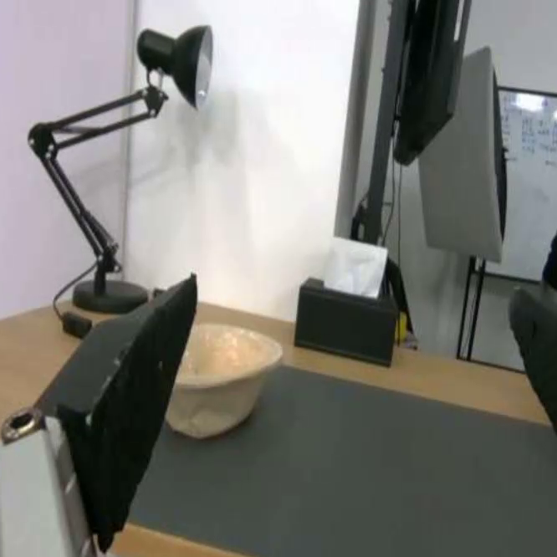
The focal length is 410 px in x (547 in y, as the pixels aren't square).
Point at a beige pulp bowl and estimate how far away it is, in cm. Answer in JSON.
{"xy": [213, 390], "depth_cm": 43.9}
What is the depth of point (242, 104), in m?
0.960
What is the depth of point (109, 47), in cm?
94.7
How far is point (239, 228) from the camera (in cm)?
99.3
